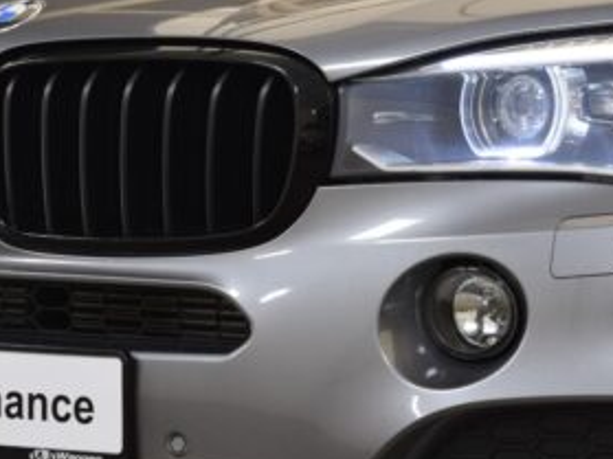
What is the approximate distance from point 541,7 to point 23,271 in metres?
0.62

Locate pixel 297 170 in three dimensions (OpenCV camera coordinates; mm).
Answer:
(-9, -61, 2711)

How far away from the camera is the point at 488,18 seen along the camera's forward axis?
2.71 m

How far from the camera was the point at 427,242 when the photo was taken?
2.61 m

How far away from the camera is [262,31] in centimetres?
278

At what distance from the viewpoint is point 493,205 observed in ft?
8.57

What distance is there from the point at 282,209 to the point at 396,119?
0.49 feet

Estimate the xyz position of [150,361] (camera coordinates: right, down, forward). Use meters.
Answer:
(-0.16, 0.14, 2.73)

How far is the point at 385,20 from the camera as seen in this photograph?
2751 millimetres

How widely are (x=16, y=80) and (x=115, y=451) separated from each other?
439mm

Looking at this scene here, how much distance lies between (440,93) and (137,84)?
350 millimetres

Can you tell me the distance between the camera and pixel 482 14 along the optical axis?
2715mm

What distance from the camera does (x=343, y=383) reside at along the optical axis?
263cm

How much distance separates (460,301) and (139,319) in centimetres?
37

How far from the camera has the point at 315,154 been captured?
2.71 metres

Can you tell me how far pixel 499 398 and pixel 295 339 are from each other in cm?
22

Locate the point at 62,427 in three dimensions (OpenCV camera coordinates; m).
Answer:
(-0.26, 0.21, 2.80)

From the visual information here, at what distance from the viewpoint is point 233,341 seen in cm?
270
